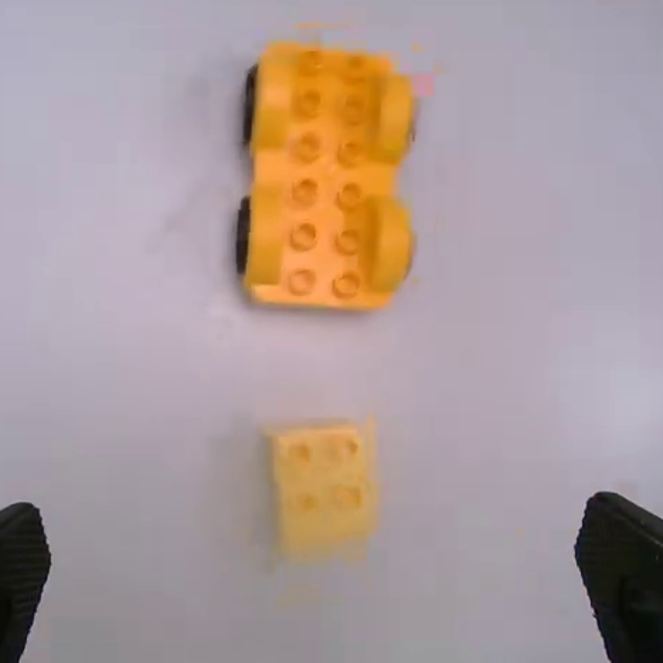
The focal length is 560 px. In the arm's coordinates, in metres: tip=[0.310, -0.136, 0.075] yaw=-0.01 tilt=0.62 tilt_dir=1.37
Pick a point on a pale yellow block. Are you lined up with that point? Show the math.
Pale yellow block: pixel (323, 488)
Going straight down, the gripper lands at: (277, 472)
Gap right in the image ≈ 0.016 m
Gap up in the image ≈ -0.006 m
Image right, in the arm's axes = (cos(yaw), sin(yaw)) = (cos(-0.01), sin(-0.01)) = (1.000, -0.010)
Image up, in the arm's axes = (-sin(yaw), cos(yaw)) = (0.010, 1.000)
Move = gap right × image right + gap up × image up = 0.016 × (1.000, -0.010) + (-0.006) × (0.010, 1.000) = (0.016, -0.006) m
Target = tip + move = (0.310, -0.136) + (0.016, -0.006) = (0.326, -0.142) m
Distance to move = √(0.016² + (-0.006)²) = 0.017 m
Lined up (within 0.02 m)? 0.017 < 0.02, so yes
